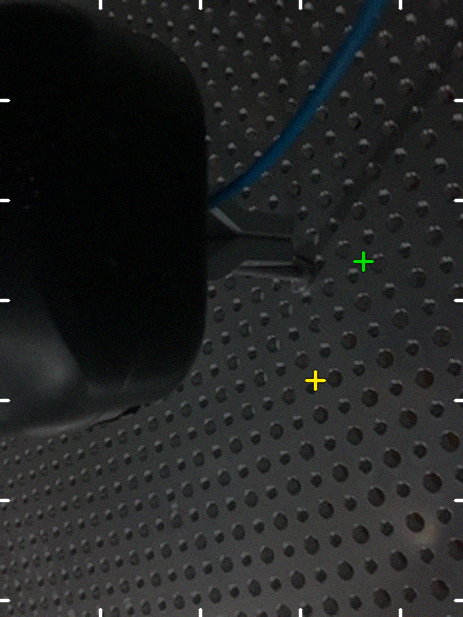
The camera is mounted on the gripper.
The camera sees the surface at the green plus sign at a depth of 280 mm.
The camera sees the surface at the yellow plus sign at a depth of 294 mm.
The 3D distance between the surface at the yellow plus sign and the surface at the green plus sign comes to 64 mm.
